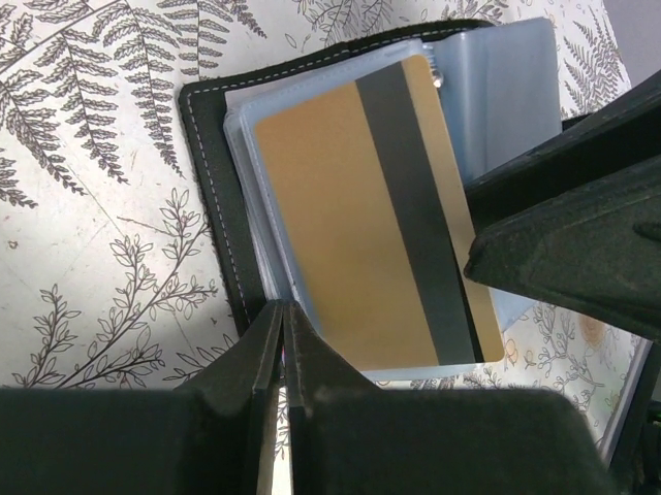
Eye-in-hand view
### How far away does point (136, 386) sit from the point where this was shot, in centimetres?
Estimated at 12.1cm.

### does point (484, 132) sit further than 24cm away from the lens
No.

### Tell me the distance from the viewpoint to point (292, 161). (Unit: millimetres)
129mm, roughly.

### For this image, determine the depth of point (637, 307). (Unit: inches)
I'd say 4.4in.

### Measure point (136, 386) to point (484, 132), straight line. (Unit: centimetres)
I'd say 12.3cm.

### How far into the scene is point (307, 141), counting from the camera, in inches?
Maybe 4.9in.

